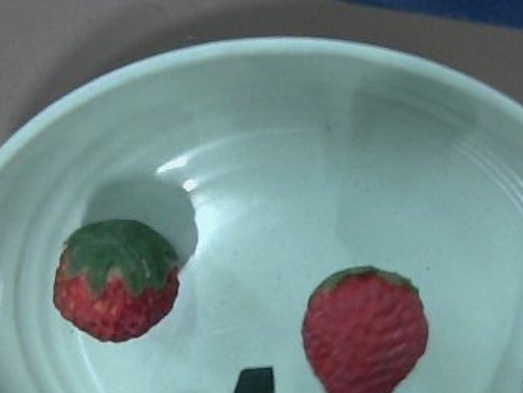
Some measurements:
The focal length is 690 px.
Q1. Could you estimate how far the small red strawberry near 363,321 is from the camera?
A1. 18.8 cm

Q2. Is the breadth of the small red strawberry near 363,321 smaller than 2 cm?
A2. no

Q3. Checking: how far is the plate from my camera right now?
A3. 18.0 cm

